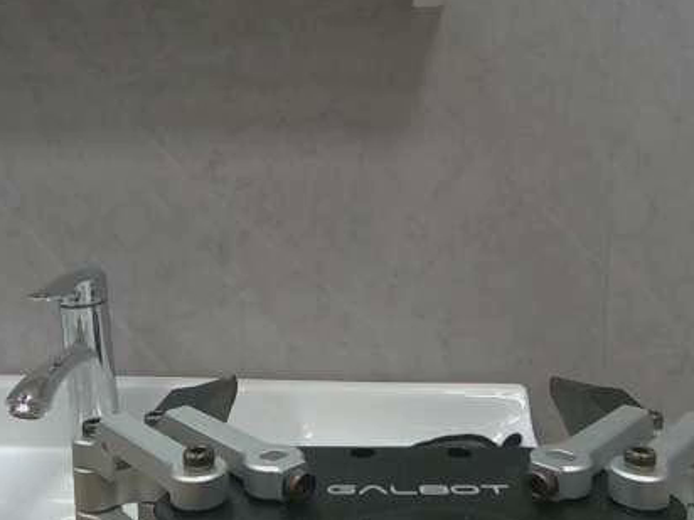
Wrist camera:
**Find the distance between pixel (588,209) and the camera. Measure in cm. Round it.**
~63 cm.

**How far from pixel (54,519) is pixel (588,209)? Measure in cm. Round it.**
~56 cm.

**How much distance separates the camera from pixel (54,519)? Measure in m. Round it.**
~0.58 m.

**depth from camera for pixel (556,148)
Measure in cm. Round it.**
~62 cm.

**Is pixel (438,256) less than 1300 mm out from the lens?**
Yes.

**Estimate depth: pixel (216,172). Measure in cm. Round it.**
~64 cm.

